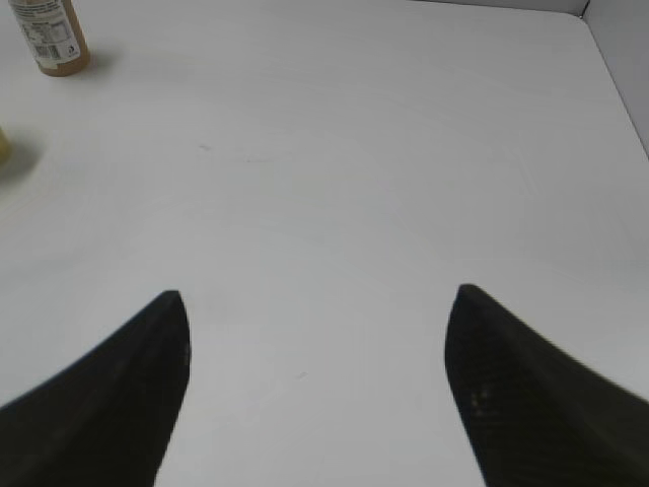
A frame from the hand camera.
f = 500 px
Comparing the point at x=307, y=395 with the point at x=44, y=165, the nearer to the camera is the point at x=307, y=395.
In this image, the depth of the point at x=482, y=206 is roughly 410 millimetres.
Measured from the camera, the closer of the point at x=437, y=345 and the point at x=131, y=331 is the point at x=131, y=331.
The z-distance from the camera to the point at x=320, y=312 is 347 millimetres.
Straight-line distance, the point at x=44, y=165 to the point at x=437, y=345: 346 millimetres.
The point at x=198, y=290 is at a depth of 354 millimetres.
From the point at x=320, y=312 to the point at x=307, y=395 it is 57 millimetres.
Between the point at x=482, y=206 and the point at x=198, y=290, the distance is 234 millimetres.
